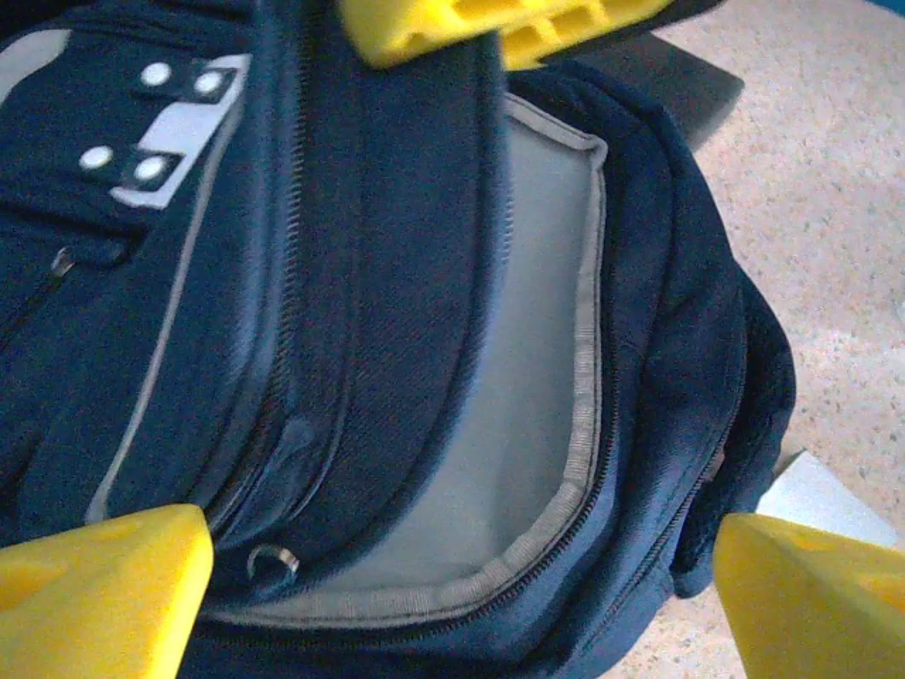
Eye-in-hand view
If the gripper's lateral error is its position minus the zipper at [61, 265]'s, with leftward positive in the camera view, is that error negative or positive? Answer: Negative
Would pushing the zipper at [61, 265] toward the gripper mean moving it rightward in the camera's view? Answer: Yes
